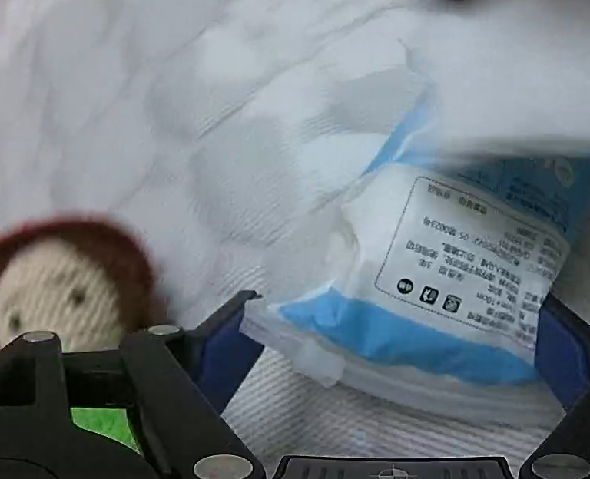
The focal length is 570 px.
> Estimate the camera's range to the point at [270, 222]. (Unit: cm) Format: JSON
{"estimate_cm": 22.5}
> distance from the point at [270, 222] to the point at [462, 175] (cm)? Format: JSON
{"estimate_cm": 11.2}
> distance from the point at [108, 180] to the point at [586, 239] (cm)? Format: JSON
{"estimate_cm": 21.7}
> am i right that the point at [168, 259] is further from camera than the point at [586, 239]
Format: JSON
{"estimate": true}
